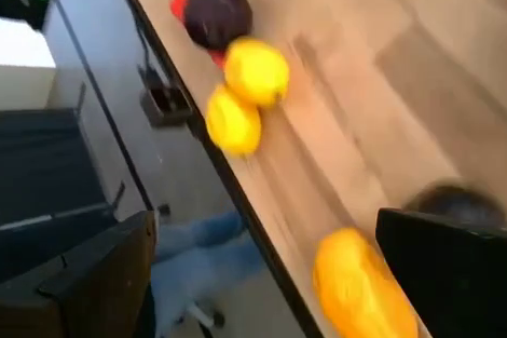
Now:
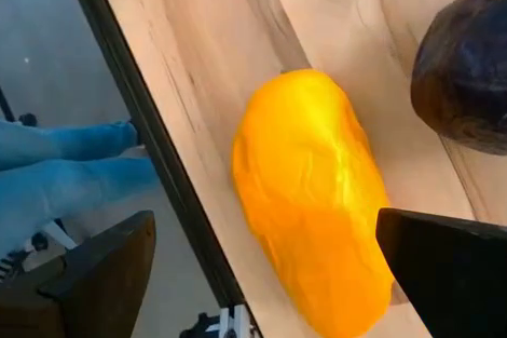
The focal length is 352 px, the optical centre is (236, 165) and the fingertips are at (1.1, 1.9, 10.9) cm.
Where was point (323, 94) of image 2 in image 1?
[356, 245]
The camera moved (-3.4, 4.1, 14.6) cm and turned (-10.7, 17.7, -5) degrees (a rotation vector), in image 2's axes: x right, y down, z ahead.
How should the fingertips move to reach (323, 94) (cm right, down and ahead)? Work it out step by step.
In image 1: (356, 245)
Lens distortion: small
Without the rotation = (356, 245) rotated by (10.7, -17.7, 5) degrees = (237, 180)
Shift in x = 237 − 323 = -86 px
Pixels from centre = 237 − 236 = 1 px
Depth = (focal length × move right − pixels from centre × move ahead) ÷ shift = (352 × (-3.4) − 1 × 14.6) ÷ (-86) = (-1196.8 − 14.6) ÷ (-86) = -1211.4 ÷ (-86) = 14.1 cm
Right of the camera = (x − centre x) × depth ÷ focal length = (323 − 236) × 14.1 ÷ 352 = 3.5 cm
Down from the camera = (y − centre y) × depth ÷ focal length = (94 − 165) × 14.1 ÷ 352 = -2.8 cm
Offset = (right, down, depth) − fingertips = (3.5, -2.8, 14.1) − (1.1, 1.9, 10.9) = (2.4, -4.7, 3.2) cm
Is that point where the fingertips would close? no
